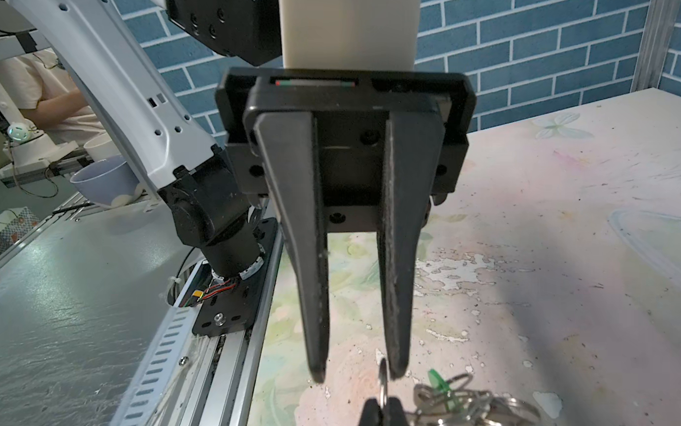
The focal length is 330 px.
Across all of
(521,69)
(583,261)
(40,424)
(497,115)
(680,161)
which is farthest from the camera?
(497,115)

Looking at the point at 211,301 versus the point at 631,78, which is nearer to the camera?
the point at 211,301

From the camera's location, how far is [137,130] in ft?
1.08

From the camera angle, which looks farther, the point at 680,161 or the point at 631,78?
the point at 631,78

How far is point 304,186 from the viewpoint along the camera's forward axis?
9.6cm

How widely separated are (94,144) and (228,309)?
629mm

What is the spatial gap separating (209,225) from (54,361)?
0.844 feet

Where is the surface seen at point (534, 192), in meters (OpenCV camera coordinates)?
(0.269, -0.026, 0.434)

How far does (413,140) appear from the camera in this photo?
108 mm

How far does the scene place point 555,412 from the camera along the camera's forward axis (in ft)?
0.74

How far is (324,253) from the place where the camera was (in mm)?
93

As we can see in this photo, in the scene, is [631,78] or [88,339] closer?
[88,339]

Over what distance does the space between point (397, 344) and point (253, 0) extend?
153mm

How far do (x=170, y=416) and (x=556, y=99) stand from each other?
0.80 meters

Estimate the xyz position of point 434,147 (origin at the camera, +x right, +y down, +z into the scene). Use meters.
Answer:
(0.032, -0.020, 0.108)

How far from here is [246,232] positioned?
17.08 inches

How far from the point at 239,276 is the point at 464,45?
0.54m

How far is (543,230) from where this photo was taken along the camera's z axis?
0.37 m

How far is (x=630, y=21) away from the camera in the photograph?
1.894 ft

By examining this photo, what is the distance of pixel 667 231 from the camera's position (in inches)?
12.61

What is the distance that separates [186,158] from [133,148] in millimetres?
44

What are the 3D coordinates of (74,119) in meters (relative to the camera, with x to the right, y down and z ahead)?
(-0.796, -0.263, 1.125)

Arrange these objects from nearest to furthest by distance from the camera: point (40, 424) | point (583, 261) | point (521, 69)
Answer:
point (583, 261) → point (40, 424) → point (521, 69)
